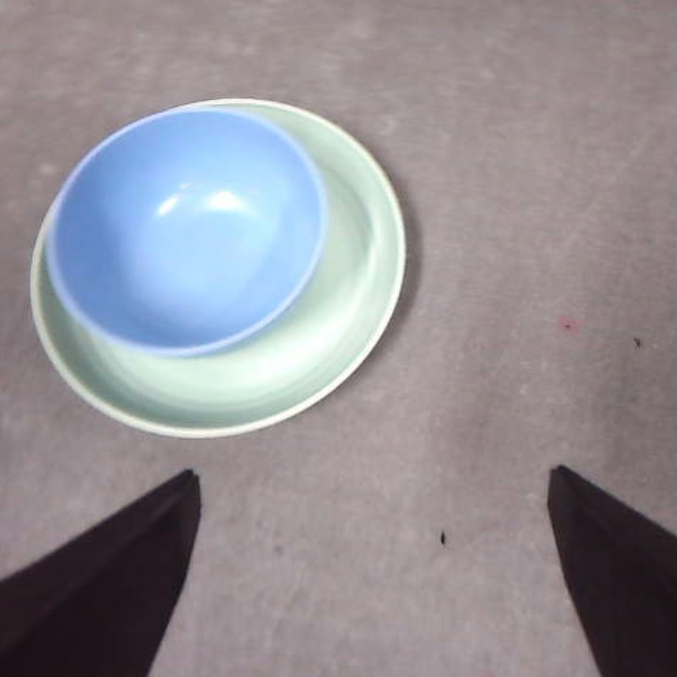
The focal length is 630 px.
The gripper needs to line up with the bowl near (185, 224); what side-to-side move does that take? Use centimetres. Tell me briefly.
Approximately 11.1 cm left.
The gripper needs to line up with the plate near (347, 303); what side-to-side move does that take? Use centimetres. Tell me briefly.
Approximately 1.5 cm left.
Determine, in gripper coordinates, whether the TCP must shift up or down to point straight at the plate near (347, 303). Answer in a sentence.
Move the gripper down.
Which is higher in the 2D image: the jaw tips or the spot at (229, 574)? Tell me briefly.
In the 2D image, the jaw tips appear higher than the spot at (229, 574).
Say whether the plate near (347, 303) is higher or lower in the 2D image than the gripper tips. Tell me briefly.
The plate near (347, 303) is higher in the 2D image.
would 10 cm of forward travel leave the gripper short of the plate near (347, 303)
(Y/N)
Y
